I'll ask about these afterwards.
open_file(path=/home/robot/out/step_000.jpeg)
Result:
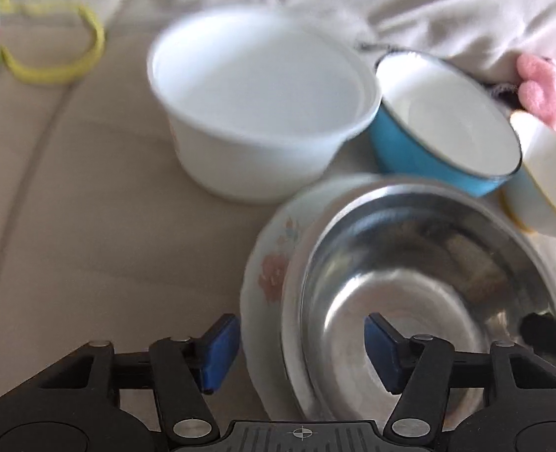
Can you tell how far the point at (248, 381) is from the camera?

Approximately 7.7 inches.

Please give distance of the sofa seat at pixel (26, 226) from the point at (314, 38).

Approximately 9.7 inches.

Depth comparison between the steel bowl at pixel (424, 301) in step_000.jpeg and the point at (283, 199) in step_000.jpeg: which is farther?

The point at (283, 199) in step_000.jpeg.

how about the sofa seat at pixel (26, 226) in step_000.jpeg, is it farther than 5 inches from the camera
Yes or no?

Yes.

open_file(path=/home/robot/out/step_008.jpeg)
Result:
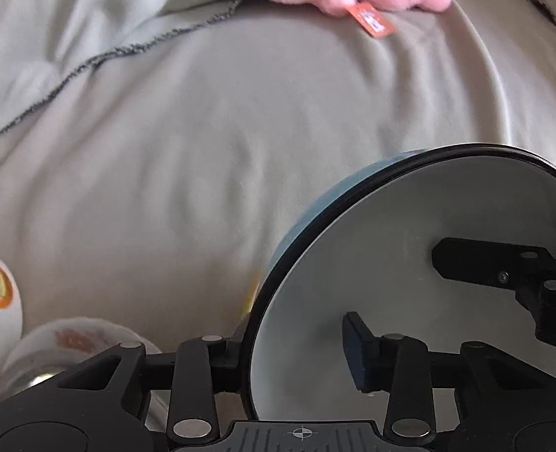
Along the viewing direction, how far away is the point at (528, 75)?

Approximately 13.9 inches.

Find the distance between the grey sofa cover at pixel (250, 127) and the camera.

Approximately 12.3 inches.

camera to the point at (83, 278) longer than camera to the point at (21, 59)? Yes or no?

No.

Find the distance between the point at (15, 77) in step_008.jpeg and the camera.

Approximately 12.5 inches.

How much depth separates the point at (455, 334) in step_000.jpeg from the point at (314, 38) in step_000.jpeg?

Approximately 2.5 inches.

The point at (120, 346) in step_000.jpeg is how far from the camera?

Approximately 7.5 inches.

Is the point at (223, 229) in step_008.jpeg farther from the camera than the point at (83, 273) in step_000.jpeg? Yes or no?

Yes.

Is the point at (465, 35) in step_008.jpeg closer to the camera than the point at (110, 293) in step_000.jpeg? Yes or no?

No.

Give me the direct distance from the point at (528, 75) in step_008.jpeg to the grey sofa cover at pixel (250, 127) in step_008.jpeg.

Approximately 13.6 inches.

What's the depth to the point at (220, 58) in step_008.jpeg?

Approximately 13.4 inches.

